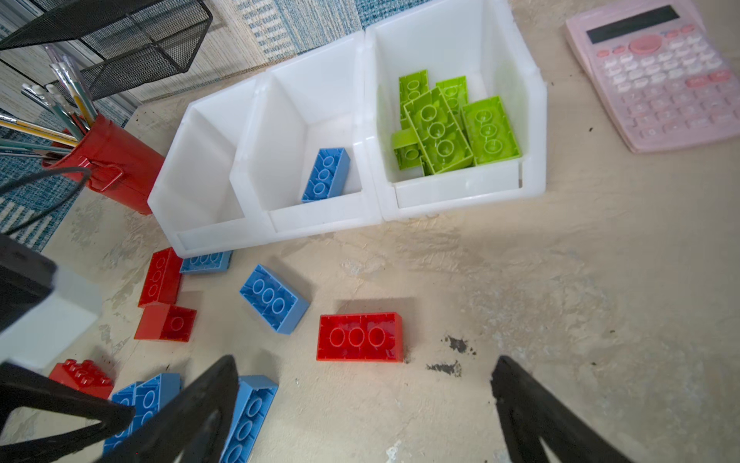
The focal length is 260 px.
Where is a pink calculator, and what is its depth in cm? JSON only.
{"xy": [666, 84], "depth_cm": 19.9}
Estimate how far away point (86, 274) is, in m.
0.400
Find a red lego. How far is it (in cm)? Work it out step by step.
Position in the image: (360, 336)
Edges: (318, 337), (402, 337)
Size in pixels = 402 - 318 = 84 px
Real size ~ 6.6 cm
Depth = focal length * real size / size in pixels = 260 * 6.6 / 84 = 20.4 cm
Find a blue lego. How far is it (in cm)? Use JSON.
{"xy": [276, 301], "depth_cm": 23.5}
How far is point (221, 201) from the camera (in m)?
0.348
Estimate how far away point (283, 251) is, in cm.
28.4
